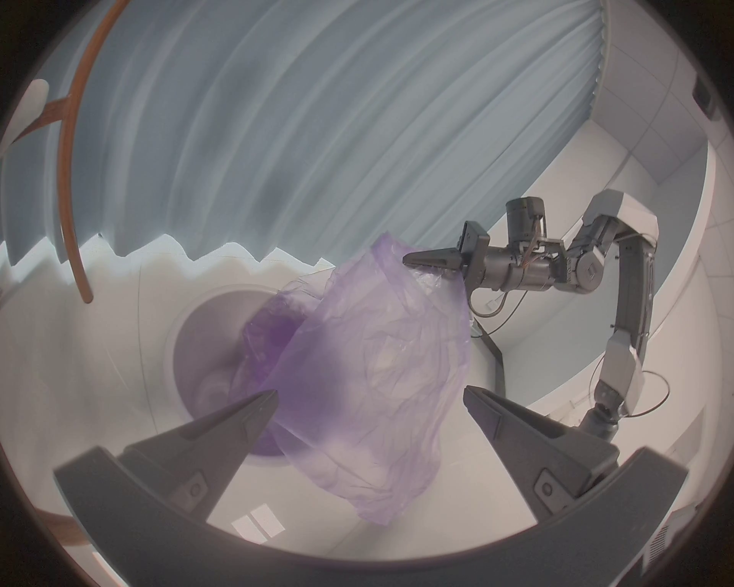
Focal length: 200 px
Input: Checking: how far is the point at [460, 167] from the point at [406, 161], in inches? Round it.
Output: 14
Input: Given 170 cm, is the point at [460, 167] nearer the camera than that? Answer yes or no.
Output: yes
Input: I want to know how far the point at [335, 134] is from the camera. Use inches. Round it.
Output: 16
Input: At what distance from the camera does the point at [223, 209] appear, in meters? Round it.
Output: 0.42
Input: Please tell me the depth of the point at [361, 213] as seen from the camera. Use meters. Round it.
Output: 0.75
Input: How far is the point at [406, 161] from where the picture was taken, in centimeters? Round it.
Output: 64
